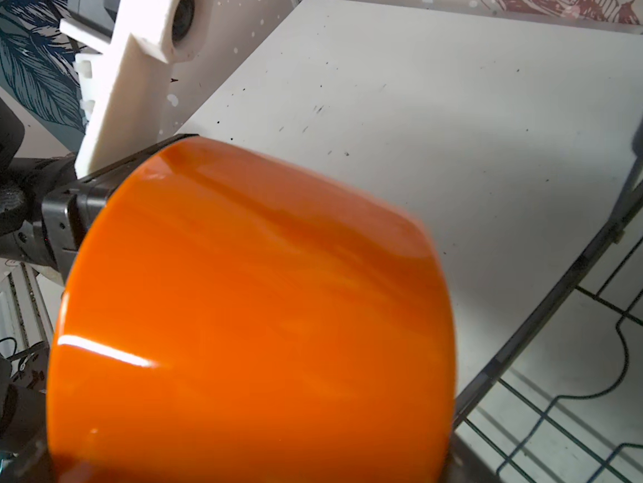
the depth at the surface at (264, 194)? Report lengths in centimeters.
9 cm.

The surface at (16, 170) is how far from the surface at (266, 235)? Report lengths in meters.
0.17 m.

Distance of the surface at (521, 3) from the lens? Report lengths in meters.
0.54 m.

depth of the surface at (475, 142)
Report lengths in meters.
0.44 m.

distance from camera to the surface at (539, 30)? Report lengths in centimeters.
49 cm.

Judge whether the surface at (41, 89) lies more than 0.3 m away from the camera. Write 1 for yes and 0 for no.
1

